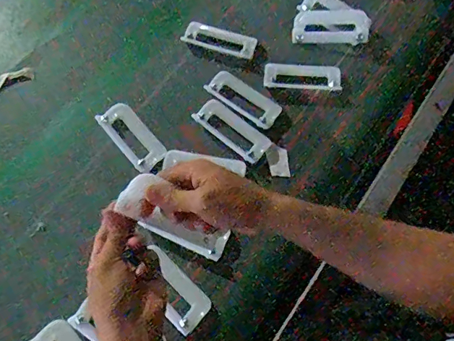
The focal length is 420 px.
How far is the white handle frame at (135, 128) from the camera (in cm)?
64.0
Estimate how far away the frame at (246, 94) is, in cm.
65.8
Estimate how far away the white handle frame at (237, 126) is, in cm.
63.8
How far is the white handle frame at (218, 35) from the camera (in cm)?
70.1
